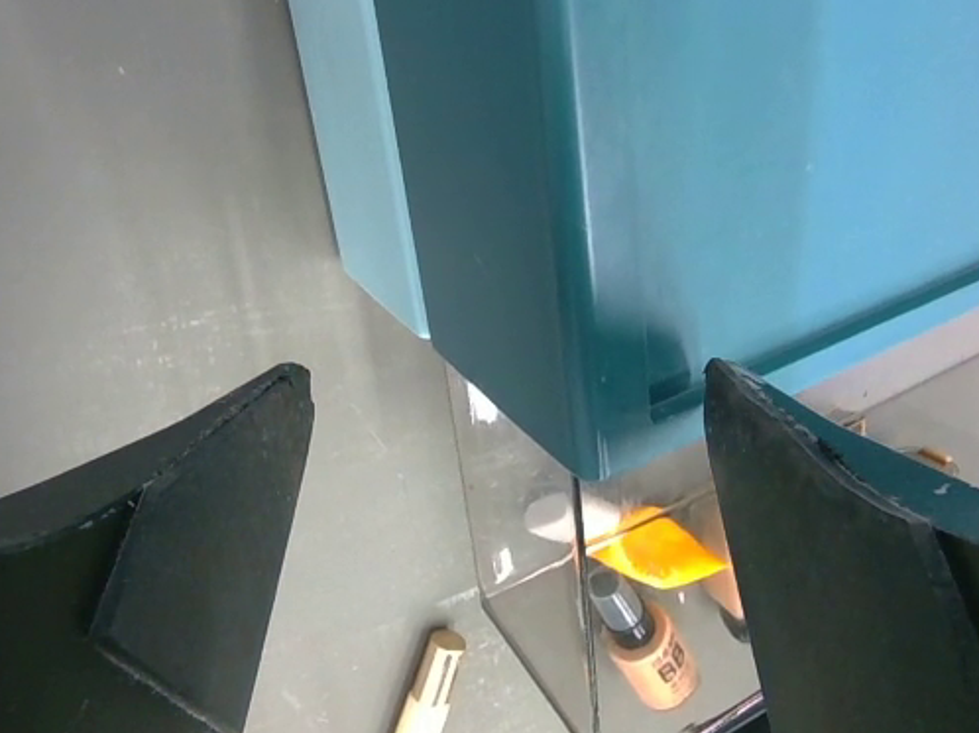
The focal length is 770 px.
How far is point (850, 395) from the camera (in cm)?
45.0
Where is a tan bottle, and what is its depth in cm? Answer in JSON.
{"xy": [657, 663], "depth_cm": 37.9}
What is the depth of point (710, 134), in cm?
14.2
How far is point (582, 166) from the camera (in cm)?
13.2
